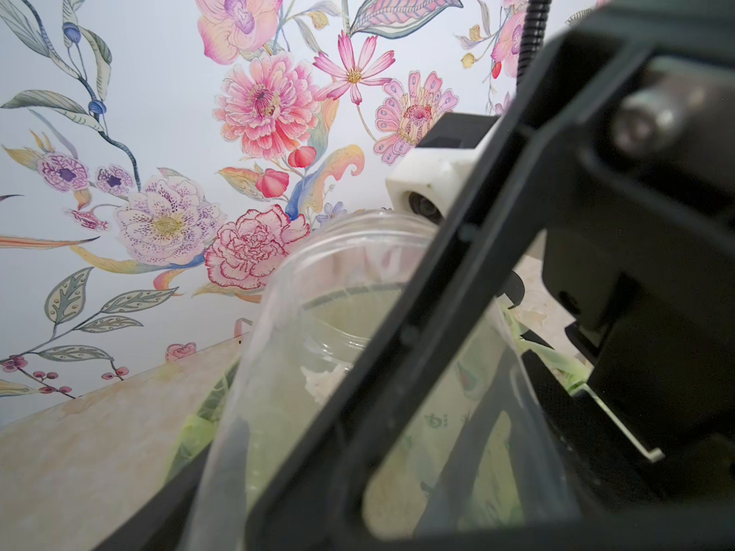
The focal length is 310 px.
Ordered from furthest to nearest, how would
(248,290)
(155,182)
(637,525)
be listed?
1. (248,290)
2. (155,182)
3. (637,525)

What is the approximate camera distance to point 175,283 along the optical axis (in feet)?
1.493

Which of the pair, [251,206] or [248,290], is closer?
[251,206]

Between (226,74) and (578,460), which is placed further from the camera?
(226,74)

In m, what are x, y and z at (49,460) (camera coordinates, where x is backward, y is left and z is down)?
(-0.434, 0.411, 0.226)

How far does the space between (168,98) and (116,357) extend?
14.20 inches

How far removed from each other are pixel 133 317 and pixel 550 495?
0.532 m

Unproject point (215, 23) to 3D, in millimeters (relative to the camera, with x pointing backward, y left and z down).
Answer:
(-320, 154, -241)

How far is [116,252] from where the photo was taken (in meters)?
0.402

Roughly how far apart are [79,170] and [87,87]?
81 millimetres

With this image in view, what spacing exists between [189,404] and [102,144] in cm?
33.4

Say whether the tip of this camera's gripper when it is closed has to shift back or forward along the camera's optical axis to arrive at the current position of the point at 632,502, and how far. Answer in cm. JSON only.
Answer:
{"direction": "back", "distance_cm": 3.2}

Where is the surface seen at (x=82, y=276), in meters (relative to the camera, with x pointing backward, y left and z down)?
(-0.403, 0.348, 0.001)

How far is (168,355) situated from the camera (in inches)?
20.36

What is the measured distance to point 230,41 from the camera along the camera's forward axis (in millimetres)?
333

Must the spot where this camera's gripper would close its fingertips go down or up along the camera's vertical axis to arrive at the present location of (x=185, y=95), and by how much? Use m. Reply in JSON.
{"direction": "up", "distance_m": 0.231}

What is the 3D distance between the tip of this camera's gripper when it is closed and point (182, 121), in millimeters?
395

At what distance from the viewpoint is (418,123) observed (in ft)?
1.554

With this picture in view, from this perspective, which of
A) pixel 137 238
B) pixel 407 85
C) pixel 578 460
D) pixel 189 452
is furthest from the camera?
pixel 407 85

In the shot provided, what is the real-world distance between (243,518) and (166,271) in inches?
17.20

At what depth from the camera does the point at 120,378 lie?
19.94 inches

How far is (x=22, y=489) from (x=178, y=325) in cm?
23.6

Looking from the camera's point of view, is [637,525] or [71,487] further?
[71,487]

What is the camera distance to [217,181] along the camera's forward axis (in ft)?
1.326

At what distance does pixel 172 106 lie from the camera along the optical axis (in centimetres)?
34.4

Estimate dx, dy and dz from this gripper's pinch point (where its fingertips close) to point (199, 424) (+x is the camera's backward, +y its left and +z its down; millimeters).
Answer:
(-81, 97, 28)

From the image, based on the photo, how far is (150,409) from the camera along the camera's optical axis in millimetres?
473
